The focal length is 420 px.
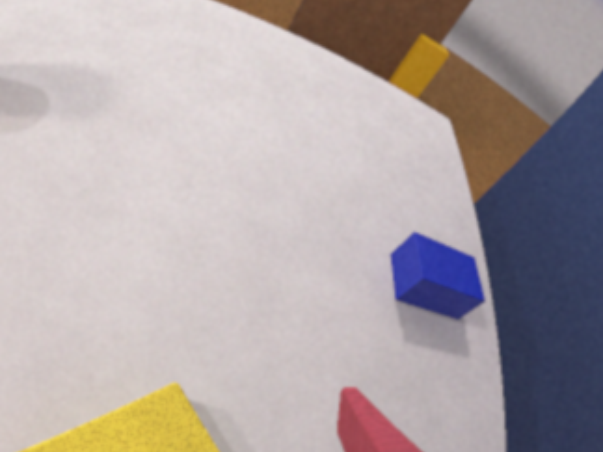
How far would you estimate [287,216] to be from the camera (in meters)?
0.379

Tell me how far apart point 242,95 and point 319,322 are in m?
0.281

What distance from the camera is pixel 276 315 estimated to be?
31.0 cm

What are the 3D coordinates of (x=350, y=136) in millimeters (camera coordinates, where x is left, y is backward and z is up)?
(-63, -517, 112)

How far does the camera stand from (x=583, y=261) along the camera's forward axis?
535 millimetres

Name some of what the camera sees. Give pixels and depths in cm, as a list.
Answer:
- block (436, 278): 35.9 cm

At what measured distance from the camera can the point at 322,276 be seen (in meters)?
0.355

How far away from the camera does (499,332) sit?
0.646m

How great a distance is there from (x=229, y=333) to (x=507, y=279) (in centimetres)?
57.8

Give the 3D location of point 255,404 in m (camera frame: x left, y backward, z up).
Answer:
(0.028, -0.259, -0.118)

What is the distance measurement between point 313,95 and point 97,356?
42.7cm

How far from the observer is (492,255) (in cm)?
74.8

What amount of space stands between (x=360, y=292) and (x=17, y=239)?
0.280 m

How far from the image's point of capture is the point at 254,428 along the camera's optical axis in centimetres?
24.8

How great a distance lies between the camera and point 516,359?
58.2 cm
